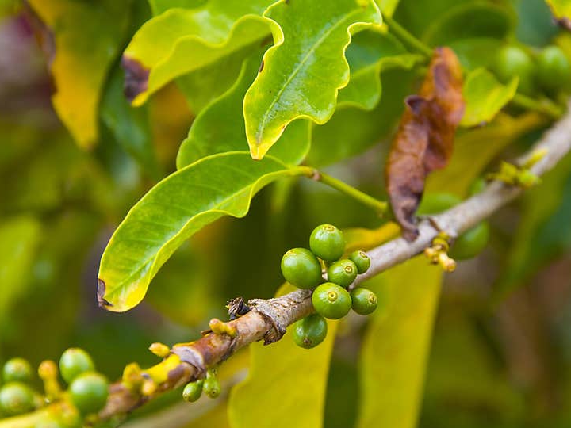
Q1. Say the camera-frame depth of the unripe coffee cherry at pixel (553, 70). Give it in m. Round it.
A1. The unripe coffee cherry at pixel (553, 70) lies at roughly 0.39 m from the camera.

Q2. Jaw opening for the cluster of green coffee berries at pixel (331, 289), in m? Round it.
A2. The cluster of green coffee berries at pixel (331, 289) is roughly 0.03 m across.

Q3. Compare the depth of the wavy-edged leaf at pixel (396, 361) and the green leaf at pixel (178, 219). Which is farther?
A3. In this photo, of the wavy-edged leaf at pixel (396, 361) and the green leaf at pixel (178, 219), the more distant one is the wavy-edged leaf.

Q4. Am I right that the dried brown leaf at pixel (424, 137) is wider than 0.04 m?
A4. nope

